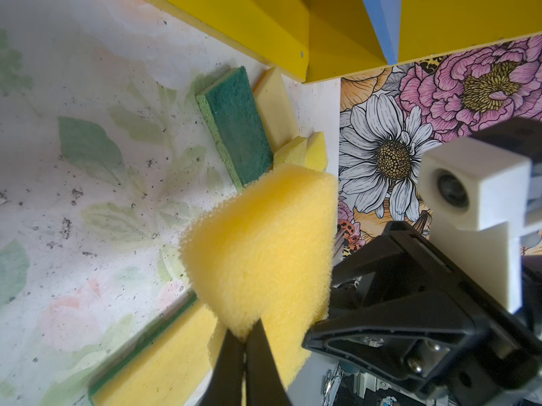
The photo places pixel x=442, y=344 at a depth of 129 mm.
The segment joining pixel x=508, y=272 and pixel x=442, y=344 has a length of 47 mm.
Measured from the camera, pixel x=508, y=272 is 129 mm away.
